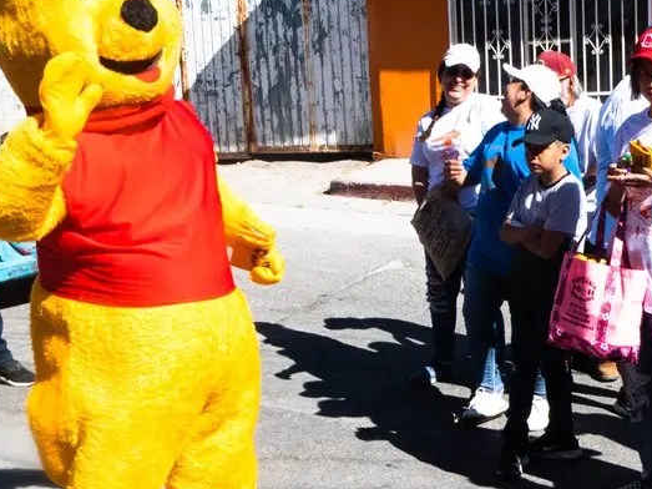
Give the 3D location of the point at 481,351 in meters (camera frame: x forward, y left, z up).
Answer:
(5.73, -0.73, -0.50)

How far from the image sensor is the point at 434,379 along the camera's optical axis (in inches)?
256

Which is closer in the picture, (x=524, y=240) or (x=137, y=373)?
(x=137, y=373)

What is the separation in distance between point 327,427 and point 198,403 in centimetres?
228

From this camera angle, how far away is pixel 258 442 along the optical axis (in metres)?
5.78

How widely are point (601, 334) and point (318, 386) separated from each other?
2433mm

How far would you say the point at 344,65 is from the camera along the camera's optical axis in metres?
13.8

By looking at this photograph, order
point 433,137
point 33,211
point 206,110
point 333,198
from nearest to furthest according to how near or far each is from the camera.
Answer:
point 33,211 → point 433,137 → point 333,198 → point 206,110

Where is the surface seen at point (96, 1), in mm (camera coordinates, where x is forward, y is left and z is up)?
(3699, 691, 731)

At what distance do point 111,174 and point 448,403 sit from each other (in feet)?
9.94

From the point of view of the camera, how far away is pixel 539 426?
18.8 ft

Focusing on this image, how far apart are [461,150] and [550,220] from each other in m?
1.28

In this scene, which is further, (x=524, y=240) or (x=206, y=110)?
(x=206, y=110)

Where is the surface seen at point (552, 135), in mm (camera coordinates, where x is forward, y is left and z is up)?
(4767, -887, 427)

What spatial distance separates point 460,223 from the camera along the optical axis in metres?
5.90

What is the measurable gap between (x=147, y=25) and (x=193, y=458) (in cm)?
134

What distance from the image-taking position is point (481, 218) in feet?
17.7

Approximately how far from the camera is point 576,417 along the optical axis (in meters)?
5.93

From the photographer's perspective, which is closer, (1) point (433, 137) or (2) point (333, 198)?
(1) point (433, 137)

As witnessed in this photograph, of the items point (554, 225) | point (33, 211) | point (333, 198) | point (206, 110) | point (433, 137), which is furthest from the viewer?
point (206, 110)

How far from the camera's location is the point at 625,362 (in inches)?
180

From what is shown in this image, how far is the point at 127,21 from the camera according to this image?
3693mm

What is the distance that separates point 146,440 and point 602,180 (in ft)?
10.2
